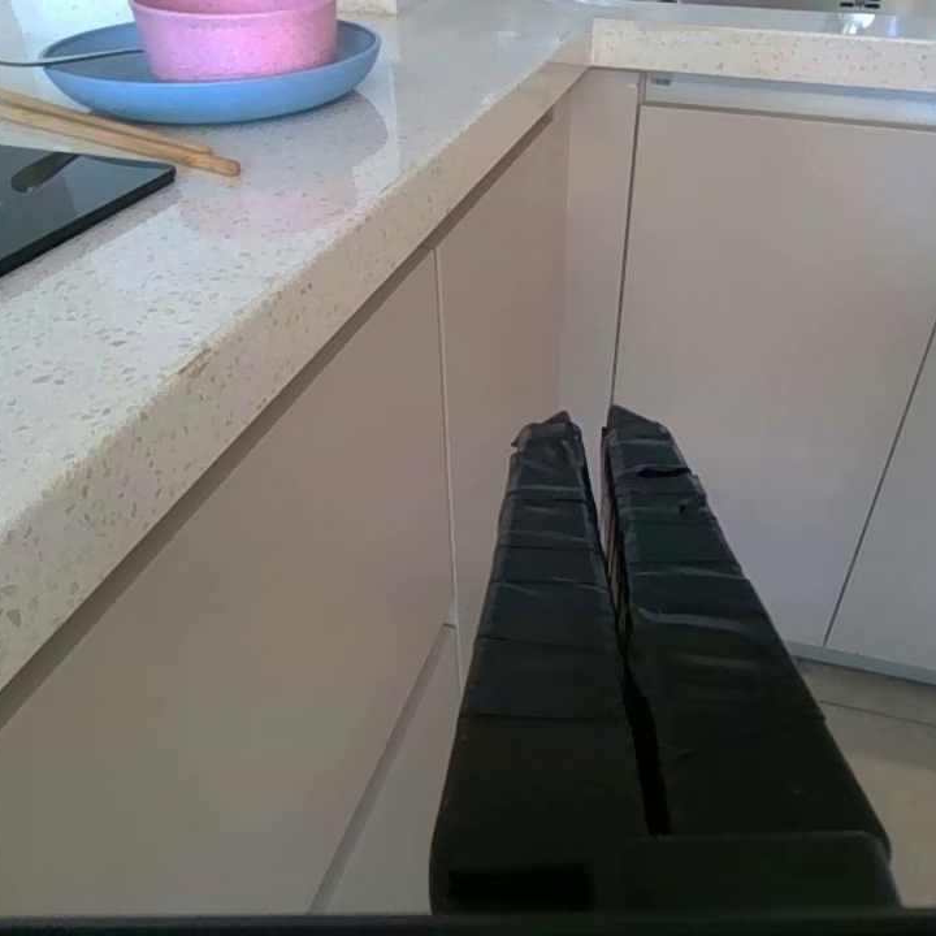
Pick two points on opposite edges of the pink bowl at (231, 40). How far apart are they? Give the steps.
Actual size ≈ 10.0 cm
Edges: (142, 40), (336, 40)
Size in pixels = 336 - 142 = 194 px
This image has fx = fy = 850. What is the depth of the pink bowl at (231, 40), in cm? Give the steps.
Distance = focal length * actual size / size in pixels = 850 * 10.0 / 194 = 43.8 cm
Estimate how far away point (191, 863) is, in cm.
34.4
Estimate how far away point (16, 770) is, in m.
0.24
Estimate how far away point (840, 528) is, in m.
0.97
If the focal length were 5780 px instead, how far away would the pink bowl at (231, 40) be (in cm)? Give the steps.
Distance = focal length * actual size / size in pixels = 5780 * 10.0 / 194 = 297.9 cm
